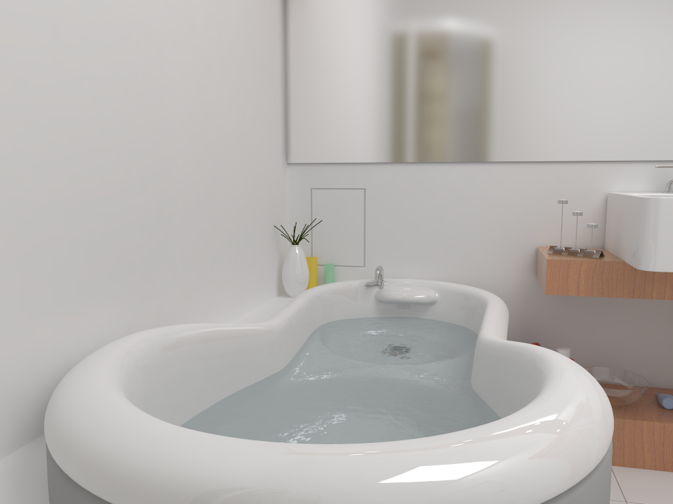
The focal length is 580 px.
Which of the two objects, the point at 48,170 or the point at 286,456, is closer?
the point at 286,456

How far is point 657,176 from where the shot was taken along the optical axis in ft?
7.13

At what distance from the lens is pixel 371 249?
8.10 feet

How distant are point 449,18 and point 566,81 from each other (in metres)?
0.51

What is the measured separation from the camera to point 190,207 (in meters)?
1.68

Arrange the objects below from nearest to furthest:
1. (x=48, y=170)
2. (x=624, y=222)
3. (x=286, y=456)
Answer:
(x=286, y=456) → (x=48, y=170) → (x=624, y=222)

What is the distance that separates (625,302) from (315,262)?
1.24m

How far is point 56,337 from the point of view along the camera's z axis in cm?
116

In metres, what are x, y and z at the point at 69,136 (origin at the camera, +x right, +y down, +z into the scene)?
(-0.54, -0.23, 1.18)

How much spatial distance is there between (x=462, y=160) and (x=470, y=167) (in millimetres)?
43

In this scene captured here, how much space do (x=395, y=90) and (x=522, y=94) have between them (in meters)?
0.49

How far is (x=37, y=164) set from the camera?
1098 millimetres

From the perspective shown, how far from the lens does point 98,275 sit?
50.5 inches

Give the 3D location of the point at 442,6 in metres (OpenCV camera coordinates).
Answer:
(0.41, -0.96, 2.27)

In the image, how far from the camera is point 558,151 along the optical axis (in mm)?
2236

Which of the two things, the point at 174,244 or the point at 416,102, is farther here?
the point at 416,102

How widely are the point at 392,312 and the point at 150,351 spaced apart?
1.27 m

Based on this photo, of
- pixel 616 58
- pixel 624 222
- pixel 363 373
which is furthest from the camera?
pixel 616 58

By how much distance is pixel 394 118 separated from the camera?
2.37 meters

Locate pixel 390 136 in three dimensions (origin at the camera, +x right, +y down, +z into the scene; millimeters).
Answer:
(222, -474, 2381)

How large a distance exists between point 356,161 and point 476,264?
65 centimetres

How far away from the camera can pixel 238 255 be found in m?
2.02
